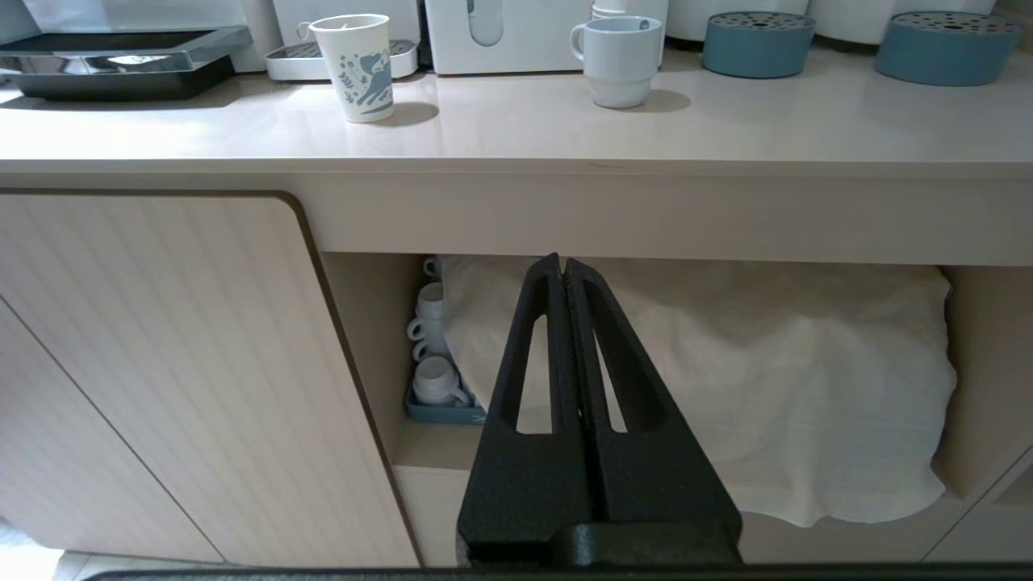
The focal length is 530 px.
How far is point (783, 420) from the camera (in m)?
0.718
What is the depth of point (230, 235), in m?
0.531
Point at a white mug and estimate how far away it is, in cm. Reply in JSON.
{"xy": [436, 378], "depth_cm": 82.5}
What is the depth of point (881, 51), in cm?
60.1
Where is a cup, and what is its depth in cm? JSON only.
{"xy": [615, 43], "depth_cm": 50.0}
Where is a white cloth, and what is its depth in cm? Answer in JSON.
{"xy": [797, 348], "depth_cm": 69.3}
